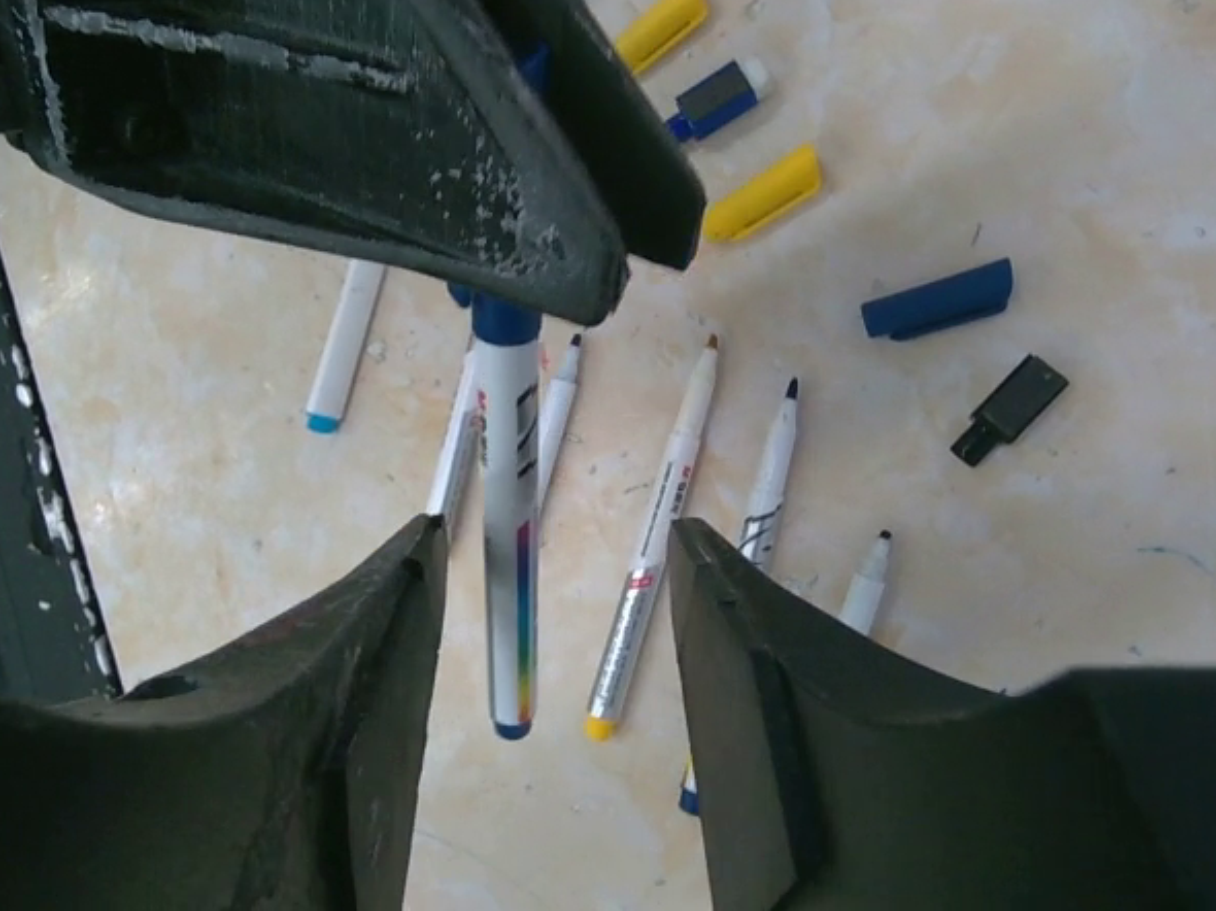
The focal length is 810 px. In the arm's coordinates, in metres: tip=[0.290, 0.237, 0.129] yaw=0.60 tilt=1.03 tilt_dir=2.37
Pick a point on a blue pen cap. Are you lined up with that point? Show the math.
Blue pen cap: at (975, 293)
Going straight down, the gripper lands at: (562, 532)
Offset right in the picture ≈ 0.087 m
Offset up in the picture ≈ 0.067 m
Picture right, in the arm's axes = (cos(yaw), sin(yaw)) = (cos(0.60), sin(0.60)) = (0.825, 0.565)
Picture up, in the arm's axes = (-sin(yaw), cos(yaw)) = (-0.565, 0.825)
Move = offset right * picture right + offset up * picture up = 0.087 * (0.825, 0.565) + 0.067 * (-0.565, 0.825) = (0.034, 0.104) m
Target = tip + move = (0.290, 0.237) + (0.034, 0.104) = (0.324, 0.341) m
Distance to move = sqrt(0.034^2 + 0.104^2) = 0.109 m
Lined up (within 0.02 m)? 0.109 >= 0.02, so no
